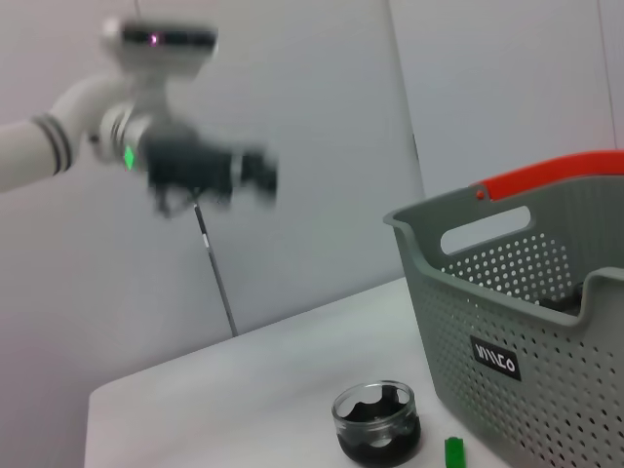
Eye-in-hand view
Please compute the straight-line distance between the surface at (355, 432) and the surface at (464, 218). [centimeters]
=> 24.7 centimeters
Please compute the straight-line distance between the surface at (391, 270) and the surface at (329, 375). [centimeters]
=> 33.4 centimeters
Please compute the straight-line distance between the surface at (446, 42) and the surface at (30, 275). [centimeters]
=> 67.8 centimeters
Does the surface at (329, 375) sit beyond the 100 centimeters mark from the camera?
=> No
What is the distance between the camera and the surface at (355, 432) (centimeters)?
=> 50.9 centimeters
